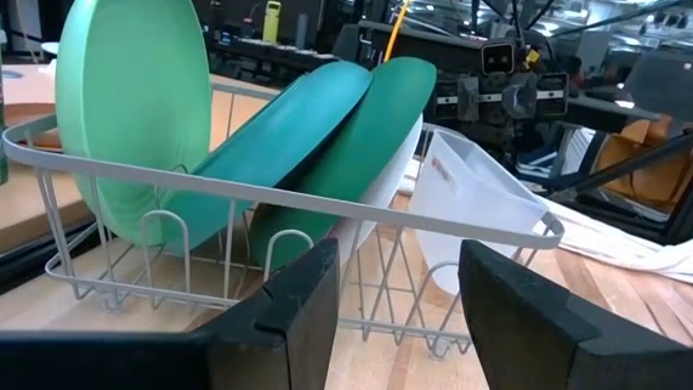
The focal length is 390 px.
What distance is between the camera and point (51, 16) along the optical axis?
3674 millimetres

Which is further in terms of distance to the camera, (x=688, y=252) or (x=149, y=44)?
(x=688, y=252)

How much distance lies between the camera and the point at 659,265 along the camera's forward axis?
579mm

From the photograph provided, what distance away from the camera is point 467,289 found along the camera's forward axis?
9.4 centimetres

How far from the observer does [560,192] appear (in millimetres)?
765

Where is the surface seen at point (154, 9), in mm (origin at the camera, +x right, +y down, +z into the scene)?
(-176, -171, 358)

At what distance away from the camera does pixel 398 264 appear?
1.549ft

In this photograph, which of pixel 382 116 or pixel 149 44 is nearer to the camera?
pixel 382 116

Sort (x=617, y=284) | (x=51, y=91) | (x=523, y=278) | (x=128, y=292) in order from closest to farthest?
(x=523, y=278)
(x=128, y=292)
(x=617, y=284)
(x=51, y=91)

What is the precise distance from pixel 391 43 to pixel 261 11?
2365 mm

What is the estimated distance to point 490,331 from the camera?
0.08 m

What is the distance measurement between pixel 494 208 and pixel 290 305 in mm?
274

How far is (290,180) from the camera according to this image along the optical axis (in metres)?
0.29

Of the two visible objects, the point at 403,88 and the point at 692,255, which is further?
the point at 692,255

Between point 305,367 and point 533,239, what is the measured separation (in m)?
0.22

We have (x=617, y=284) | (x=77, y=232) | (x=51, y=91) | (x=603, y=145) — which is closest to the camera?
(x=77, y=232)

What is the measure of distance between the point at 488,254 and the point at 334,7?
3.20m

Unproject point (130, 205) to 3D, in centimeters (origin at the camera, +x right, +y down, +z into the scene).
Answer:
(-17.0, 0.9, 31.0)

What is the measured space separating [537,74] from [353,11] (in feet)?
9.22

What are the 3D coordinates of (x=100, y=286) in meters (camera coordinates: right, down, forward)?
(-0.199, 0.073, 0.318)

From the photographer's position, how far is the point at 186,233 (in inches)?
10.54

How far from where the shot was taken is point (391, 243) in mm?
514

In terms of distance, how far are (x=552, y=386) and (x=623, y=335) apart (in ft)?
0.04
